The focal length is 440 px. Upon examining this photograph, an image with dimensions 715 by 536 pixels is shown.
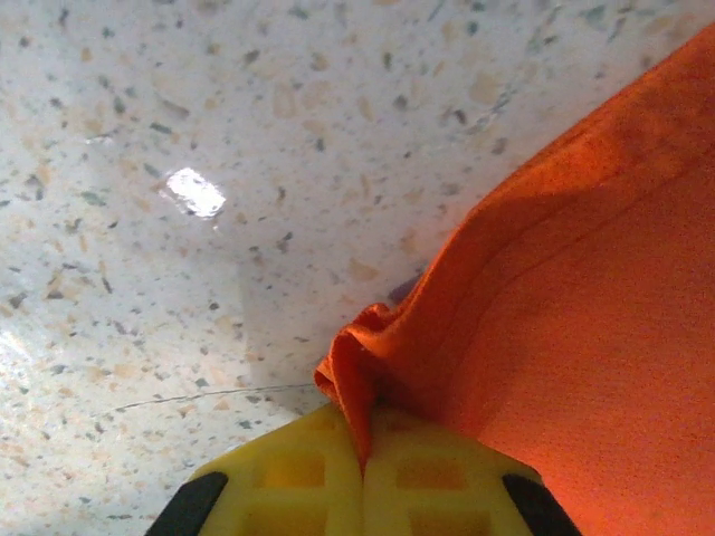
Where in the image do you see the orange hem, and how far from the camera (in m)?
[369,357], 0.080 m

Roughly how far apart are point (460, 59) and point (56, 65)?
6.1cm

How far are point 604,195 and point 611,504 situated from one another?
0.239ft

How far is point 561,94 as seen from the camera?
6.2cm

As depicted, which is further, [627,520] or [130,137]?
[627,520]

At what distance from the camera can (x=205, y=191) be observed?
0.239ft

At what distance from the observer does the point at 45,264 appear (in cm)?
8.2

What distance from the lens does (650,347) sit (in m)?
0.08

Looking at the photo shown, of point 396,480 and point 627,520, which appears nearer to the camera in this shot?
point 396,480

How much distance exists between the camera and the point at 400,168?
0.07 metres

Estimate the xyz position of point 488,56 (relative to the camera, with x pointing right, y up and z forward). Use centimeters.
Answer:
(1.8, 3.0, 6.0)

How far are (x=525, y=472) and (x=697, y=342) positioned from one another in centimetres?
4.1

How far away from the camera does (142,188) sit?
7.4 cm

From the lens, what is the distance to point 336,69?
0.206 ft

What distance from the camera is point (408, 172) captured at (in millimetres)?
69

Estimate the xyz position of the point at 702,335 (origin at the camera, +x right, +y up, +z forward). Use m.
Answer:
(0.060, -0.012, 0.075)

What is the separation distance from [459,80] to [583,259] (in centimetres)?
3.6
